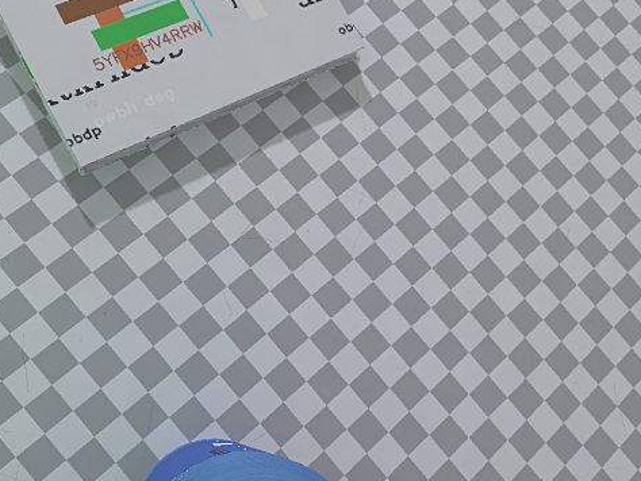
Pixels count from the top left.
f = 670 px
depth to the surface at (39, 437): 0.275 meters
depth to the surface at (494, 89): 0.378 meters
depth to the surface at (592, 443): 0.340 meters
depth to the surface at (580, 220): 0.371 meters
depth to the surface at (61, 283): 0.293 meters
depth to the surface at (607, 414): 0.346 meters
